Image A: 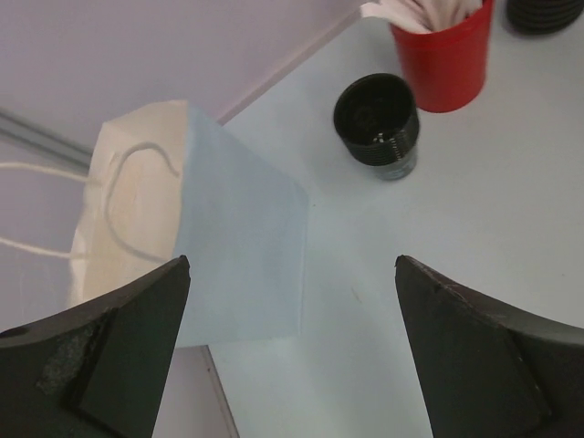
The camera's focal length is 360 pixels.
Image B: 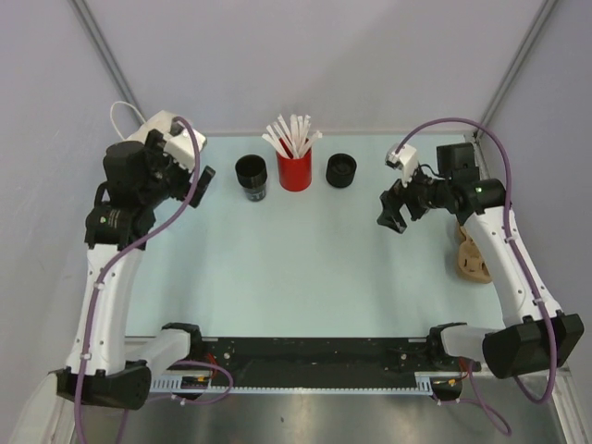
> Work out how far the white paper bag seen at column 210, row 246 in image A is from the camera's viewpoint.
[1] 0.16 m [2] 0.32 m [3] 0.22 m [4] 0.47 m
[2] 0.32 m
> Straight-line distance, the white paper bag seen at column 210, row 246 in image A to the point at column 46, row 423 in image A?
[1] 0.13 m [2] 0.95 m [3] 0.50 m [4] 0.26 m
[4] 0.26 m
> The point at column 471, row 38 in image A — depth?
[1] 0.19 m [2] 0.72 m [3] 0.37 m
[3] 0.37 m
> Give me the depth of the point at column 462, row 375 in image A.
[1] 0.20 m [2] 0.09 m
[2] 0.09 m
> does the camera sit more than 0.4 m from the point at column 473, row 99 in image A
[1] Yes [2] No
[1] Yes
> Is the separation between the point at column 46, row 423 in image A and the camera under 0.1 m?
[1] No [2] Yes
[2] Yes
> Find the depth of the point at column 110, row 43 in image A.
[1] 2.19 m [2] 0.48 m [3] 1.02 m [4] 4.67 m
[2] 0.48 m
